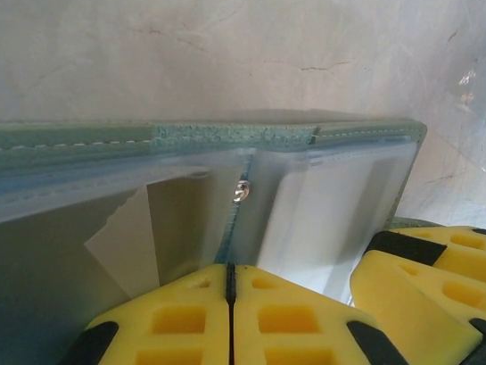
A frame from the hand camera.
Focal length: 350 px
Is the closest approach of the TCP's axis to the small snap stud at (240,193) within 10mm?
No.
depth of the small snap stud at (240,193)
A rough figure will do. Tell me briefly.
Its depth is about 83mm.
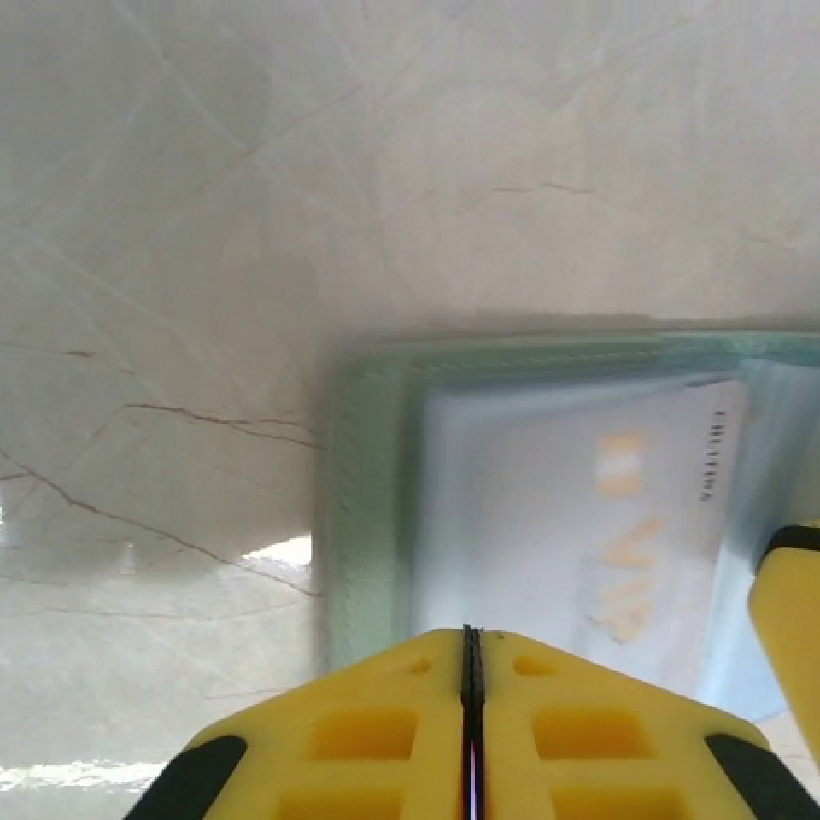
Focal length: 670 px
Is the closest approach of the TCP's axis to the card at (615,515) within 50mm?
Yes.
depth of the card at (615,515)
A rough figure will do. Tell me briefly.
Its depth is about 126mm.
